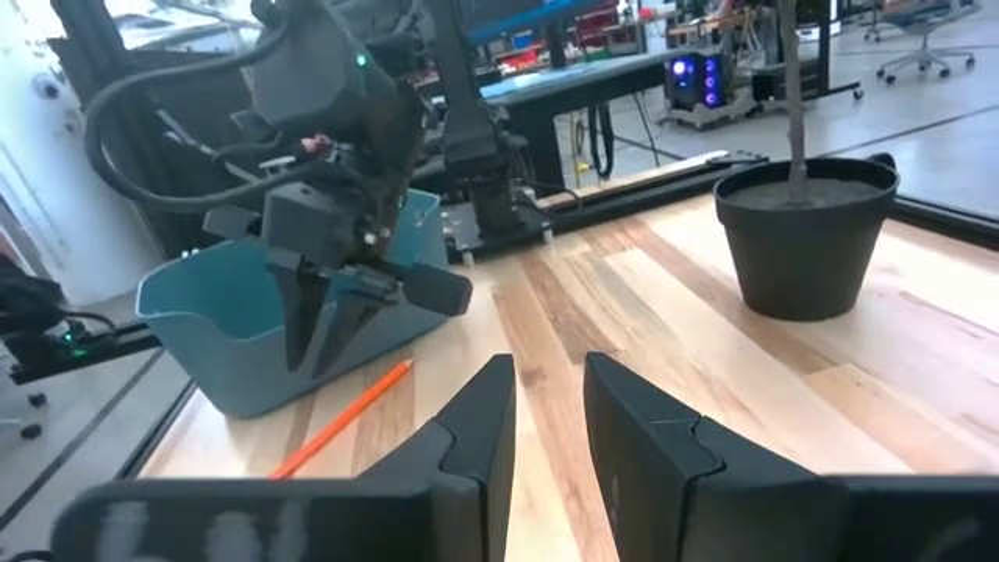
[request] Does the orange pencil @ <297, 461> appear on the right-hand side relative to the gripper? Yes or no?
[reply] No.
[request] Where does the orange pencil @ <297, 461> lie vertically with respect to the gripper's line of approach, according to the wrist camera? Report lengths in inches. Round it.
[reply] Down 8 inches.
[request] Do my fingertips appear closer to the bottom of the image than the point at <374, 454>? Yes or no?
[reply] No.
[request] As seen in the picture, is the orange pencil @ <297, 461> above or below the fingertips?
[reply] Below.
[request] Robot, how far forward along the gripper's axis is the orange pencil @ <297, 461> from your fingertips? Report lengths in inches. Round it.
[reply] 8 inches.
